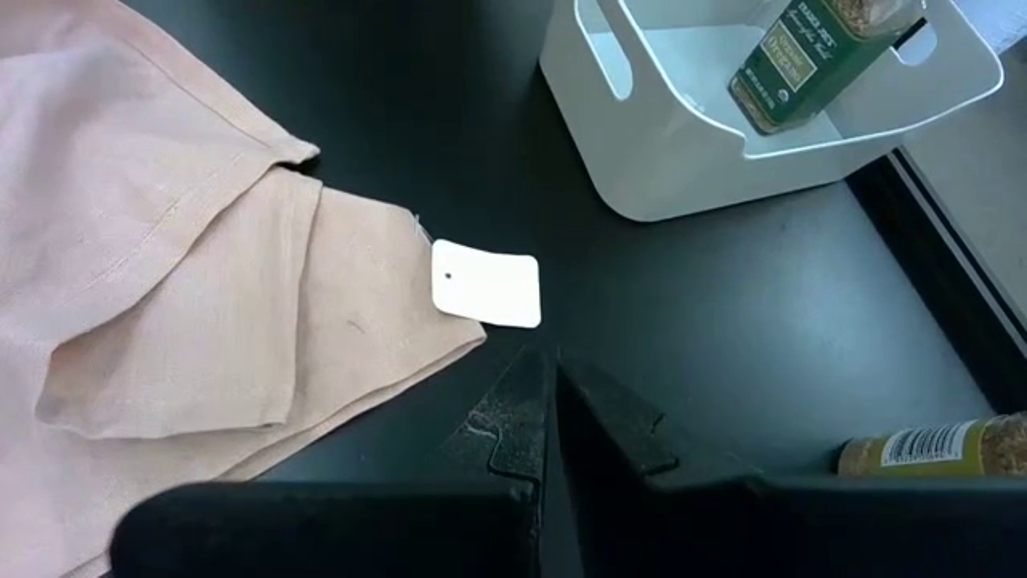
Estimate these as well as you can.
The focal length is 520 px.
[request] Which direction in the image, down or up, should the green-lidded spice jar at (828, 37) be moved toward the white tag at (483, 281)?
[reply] down
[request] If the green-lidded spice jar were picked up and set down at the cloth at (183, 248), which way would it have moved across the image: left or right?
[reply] left
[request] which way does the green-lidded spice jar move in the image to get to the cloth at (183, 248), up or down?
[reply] down
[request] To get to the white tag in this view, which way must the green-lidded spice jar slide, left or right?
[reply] left
